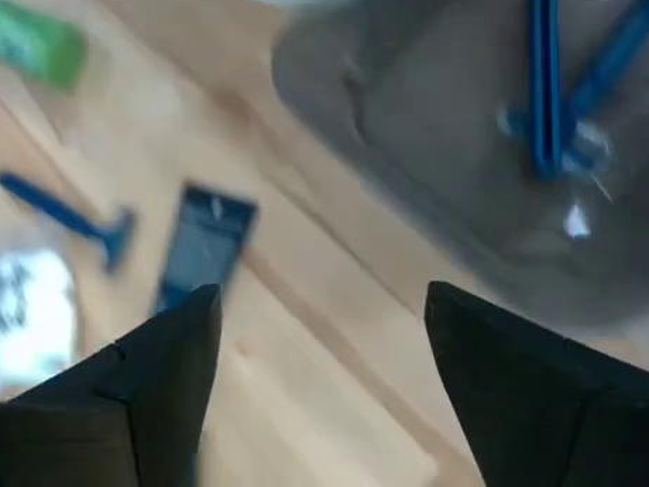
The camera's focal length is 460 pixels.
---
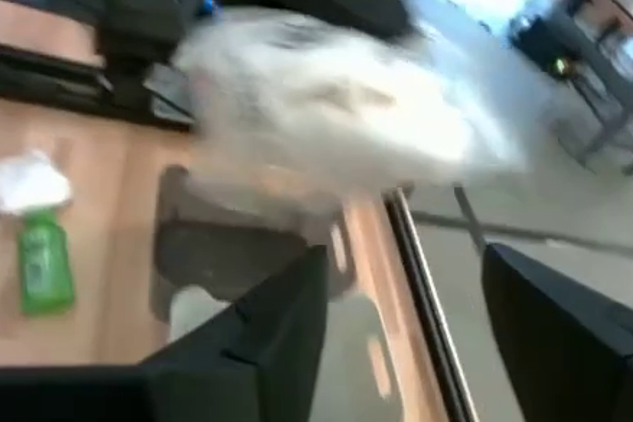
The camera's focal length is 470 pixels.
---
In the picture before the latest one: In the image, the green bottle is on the left.
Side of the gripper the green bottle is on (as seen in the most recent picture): left
